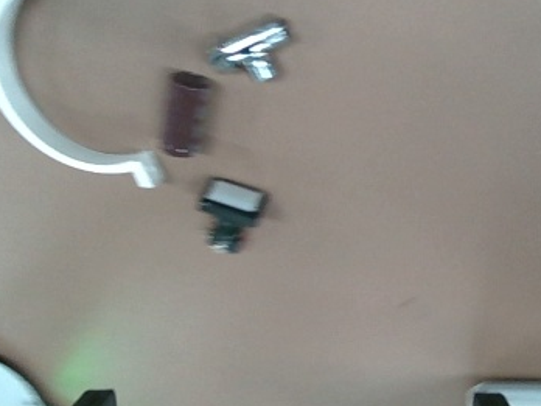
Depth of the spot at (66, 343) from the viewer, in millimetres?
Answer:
About 644 millimetres.
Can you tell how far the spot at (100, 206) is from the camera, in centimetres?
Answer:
Around 55.1 centimetres.
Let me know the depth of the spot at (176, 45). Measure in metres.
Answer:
Its depth is about 0.463 metres.
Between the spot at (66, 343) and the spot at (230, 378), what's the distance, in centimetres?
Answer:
It's about 17.4 centimetres.
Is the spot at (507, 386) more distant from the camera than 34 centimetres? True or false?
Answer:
true
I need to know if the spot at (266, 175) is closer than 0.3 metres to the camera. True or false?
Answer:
false
